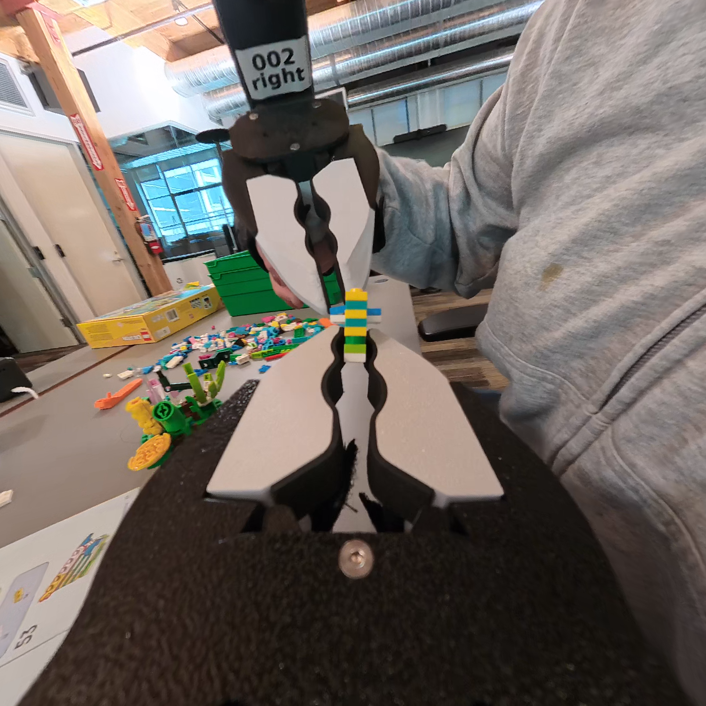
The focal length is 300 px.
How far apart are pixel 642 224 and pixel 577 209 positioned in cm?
3.7

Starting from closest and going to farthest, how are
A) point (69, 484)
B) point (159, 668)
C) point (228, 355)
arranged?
point (159, 668), point (69, 484), point (228, 355)

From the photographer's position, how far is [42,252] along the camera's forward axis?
11.306ft

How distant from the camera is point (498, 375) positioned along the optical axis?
152.2cm

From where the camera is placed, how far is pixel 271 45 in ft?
0.520

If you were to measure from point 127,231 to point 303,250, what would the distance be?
4043 millimetres

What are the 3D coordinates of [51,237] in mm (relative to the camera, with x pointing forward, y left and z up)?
(3595, 3657, 1403)

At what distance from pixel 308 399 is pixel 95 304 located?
5280mm

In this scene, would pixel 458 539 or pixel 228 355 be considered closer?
pixel 458 539

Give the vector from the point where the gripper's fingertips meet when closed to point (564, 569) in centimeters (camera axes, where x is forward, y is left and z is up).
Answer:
(-9.2, -3.6, -4.7)

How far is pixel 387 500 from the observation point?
7.4 cm

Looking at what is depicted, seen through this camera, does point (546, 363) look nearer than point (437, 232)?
Yes

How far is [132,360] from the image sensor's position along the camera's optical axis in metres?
0.541

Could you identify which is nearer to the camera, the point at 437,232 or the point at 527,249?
the point at 527,249

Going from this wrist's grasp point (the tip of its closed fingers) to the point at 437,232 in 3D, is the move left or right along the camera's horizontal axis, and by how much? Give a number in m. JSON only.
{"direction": "right", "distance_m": 0.091}

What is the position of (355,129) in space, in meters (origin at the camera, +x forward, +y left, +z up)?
(0.181, -0.001, 0.136)

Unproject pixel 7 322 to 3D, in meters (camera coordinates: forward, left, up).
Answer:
(3.765, 4.391, 0.390)

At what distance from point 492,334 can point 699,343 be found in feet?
0.390

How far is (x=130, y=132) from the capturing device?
395.2 centimetres

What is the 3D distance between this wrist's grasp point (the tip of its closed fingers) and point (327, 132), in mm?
125

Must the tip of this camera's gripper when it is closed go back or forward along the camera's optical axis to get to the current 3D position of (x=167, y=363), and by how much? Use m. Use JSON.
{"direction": "forward", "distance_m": 0.324}

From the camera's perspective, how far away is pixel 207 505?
0.061 metres

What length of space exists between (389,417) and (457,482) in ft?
0.077

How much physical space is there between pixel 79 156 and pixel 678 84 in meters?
5.954

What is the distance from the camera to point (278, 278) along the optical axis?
0.201 m

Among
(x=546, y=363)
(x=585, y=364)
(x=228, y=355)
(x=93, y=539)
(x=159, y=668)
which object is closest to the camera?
(x=159, y=668)

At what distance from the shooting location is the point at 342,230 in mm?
151
